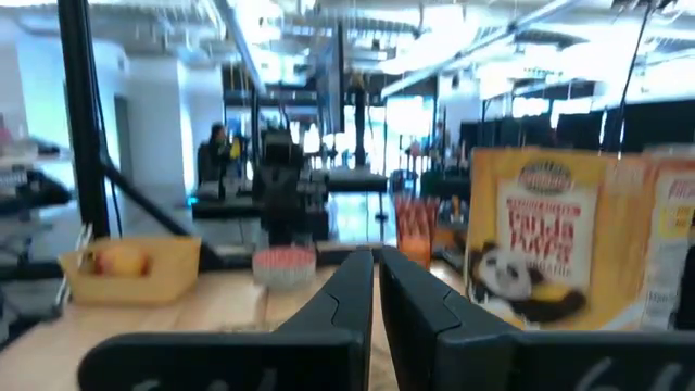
> Compute the depth of pixel <147, 320> in camera coordinates. [metres]
0.53
> Compute the depth of pixel <447, 45> in camera coordinates. [metres]
4.44
> Compute the depth of pixel <567, 80> in camera coordinates. [metres]
4.41
> Compute the depth of pixel <577, 234> in camera coordinates. [metres]
0.33
> Compute the depth of pixel <219, 311> in camera coordinates. [metres]
0.56
> Compute the depth of pixel <420, 45> in camera coordinates. [metres]
4.41
> From where this photo was taken, how far away is pixel <418, 160>? [metres]
4.55
> Calculate the distance from pixel <418, 160> to pixel <420, 45>. [metres]
1.44
